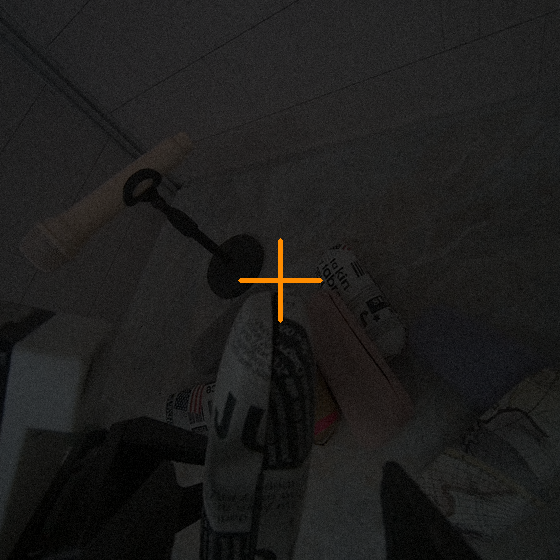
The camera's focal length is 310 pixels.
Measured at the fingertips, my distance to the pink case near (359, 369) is 0.236 metres.
